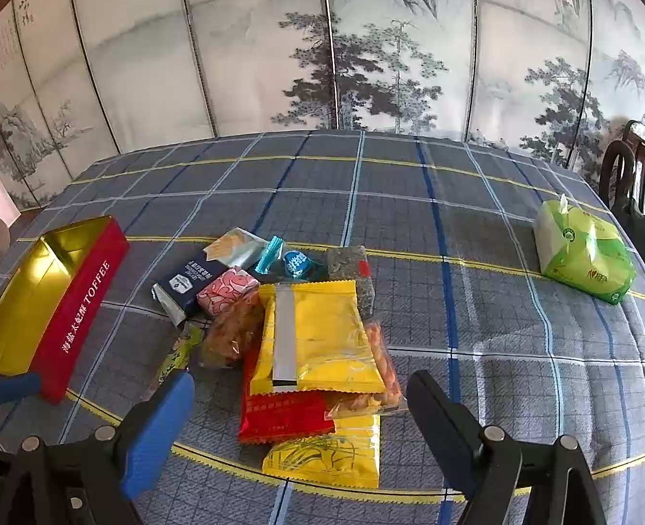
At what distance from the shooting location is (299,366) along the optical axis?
0.149 m

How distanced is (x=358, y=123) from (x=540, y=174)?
666 mm

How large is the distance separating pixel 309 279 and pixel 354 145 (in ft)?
1.104

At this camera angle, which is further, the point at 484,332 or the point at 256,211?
the point at 256,211

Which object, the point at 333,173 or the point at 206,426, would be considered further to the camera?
the point at 333,173

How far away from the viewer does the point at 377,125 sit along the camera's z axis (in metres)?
0.964

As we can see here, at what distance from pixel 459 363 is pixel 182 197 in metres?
0.417

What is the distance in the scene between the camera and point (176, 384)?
0.086 metres

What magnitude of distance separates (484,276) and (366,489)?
0.223 m

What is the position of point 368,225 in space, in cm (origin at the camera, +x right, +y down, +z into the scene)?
(5.1, -4.2, 32.9)

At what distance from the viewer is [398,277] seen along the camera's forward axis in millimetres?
271

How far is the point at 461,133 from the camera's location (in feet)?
3.146

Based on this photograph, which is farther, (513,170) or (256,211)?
(513,170)

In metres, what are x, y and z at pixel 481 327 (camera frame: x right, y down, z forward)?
(0.139, 0.053, 0.225)

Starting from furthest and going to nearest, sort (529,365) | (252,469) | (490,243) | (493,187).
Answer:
(493,187) → (490,243) → (529,365) → (252,469)

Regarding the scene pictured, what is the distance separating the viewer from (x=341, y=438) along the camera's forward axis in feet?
0.521

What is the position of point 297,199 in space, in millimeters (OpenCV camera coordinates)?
(-31, -81, 373)

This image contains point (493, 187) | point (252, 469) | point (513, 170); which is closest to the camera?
point (252, 469)

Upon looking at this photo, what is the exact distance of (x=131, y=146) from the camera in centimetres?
105.8

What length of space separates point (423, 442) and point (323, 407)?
0.078m

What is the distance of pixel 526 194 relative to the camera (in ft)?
1.268

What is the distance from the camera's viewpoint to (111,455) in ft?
0.165

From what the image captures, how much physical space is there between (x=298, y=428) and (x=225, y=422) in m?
0.060
